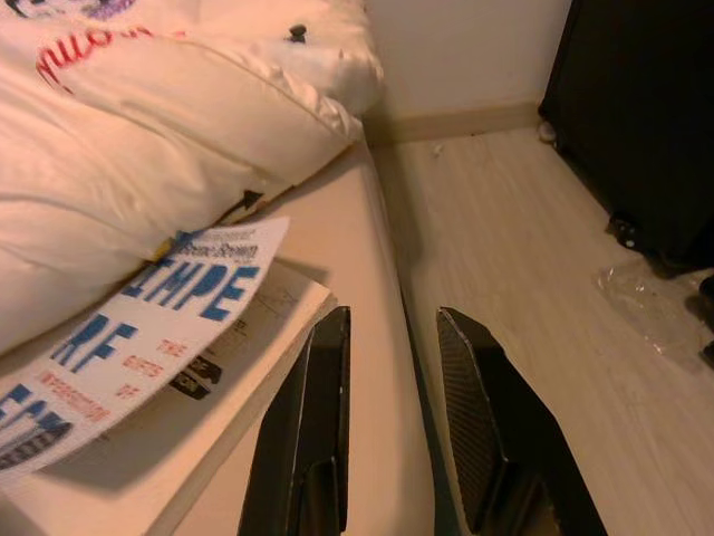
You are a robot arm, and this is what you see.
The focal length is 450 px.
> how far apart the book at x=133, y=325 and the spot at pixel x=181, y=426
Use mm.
70 millimeters
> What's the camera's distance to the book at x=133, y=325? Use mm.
285 millimeters
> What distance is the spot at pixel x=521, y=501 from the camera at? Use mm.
69 millimeters
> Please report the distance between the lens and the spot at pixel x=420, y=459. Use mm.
274 millimeters
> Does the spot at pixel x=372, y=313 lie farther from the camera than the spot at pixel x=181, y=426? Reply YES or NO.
YES
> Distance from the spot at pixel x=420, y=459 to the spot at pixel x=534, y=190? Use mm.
808 millimeters
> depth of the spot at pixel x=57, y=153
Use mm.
296 millimeters
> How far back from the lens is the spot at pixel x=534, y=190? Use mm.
955 millimeters
